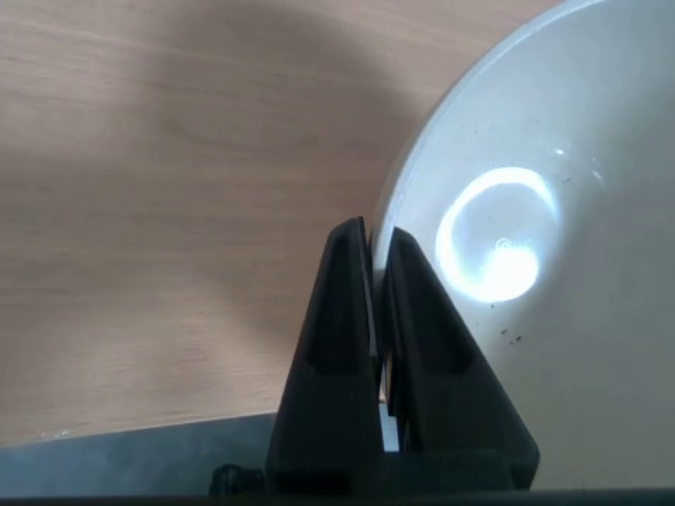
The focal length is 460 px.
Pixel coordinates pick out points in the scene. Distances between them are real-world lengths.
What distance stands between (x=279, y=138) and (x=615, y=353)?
6.01 inches

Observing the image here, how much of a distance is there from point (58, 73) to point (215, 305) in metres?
0.099

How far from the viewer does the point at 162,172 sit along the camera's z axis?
17.1 centimetres

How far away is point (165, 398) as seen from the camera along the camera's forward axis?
0.517 feet

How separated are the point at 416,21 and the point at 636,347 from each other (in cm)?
17.2

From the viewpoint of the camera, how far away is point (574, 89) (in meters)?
0.138

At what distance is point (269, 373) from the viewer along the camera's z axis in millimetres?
173

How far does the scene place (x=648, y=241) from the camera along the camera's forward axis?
16.3 cm

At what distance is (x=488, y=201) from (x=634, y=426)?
0.090 meters

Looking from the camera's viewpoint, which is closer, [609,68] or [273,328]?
[609,68]

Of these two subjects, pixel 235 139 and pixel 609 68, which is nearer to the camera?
pixel 609 68

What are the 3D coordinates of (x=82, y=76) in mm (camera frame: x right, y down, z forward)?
(-92, -64, 165)

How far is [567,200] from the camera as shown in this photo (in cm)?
16.9

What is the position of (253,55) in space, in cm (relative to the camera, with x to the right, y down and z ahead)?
(-3.5, -8.2, 19.2)

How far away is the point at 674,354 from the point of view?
15.7 cm

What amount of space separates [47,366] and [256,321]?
7.0cm

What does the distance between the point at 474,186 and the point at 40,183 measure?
14.9cm

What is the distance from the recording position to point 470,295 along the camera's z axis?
170 mm

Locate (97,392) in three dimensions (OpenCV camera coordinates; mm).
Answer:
(-79, 46, 151)

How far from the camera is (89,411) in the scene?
0.149 meters
